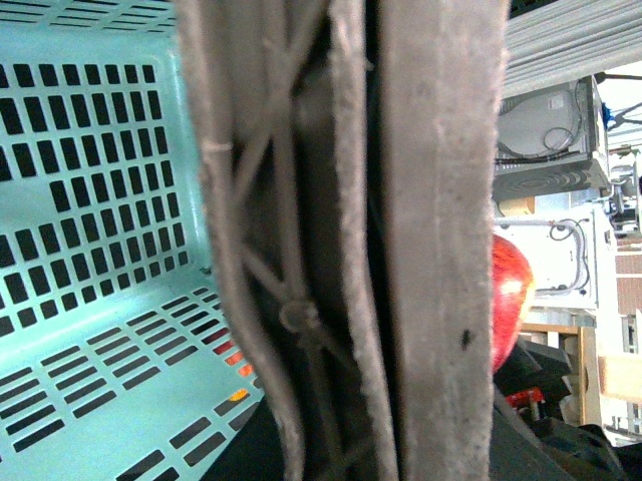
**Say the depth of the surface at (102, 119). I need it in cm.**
27.4 cm.

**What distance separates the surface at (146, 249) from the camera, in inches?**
9.9 in.

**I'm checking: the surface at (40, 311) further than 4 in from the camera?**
Yes.

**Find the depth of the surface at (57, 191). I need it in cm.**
24.6 cm.

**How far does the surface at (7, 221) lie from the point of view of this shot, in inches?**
8.8 in.

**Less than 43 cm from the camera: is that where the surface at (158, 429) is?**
Yes.

